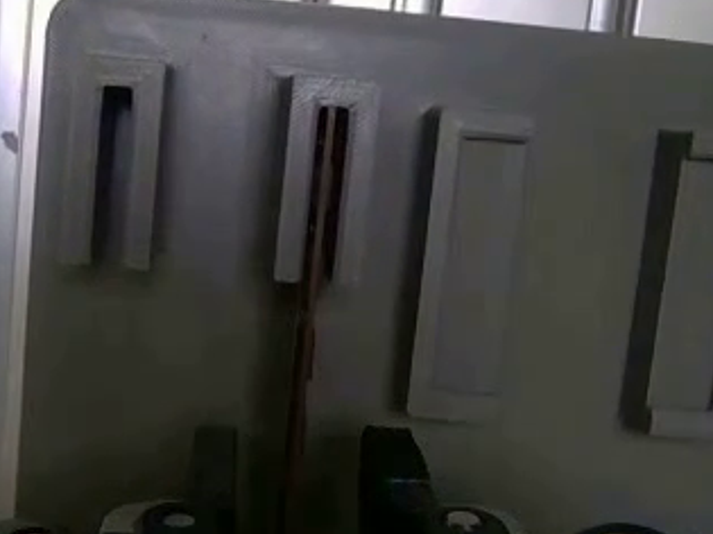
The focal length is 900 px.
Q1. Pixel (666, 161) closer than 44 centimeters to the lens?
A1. Yes.

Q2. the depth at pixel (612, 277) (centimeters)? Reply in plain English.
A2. About 18.3 centimeters from the camera.

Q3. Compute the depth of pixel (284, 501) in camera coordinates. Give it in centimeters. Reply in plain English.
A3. Depth: 17.5 centimeters.

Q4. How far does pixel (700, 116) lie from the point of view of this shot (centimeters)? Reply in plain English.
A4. Around 18.1 centimeters.

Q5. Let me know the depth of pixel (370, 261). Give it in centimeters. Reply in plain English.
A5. Maybe 17.4 centimeters.

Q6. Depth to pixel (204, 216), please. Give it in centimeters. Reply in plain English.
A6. Around 16.7 centimeters.

